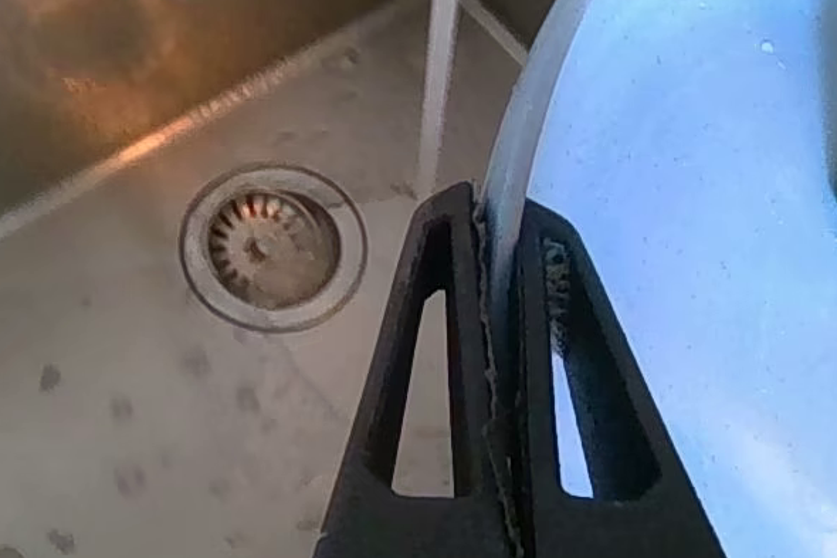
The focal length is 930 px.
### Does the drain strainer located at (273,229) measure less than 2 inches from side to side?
no

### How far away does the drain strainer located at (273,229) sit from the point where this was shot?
61.5 centimeters or so.

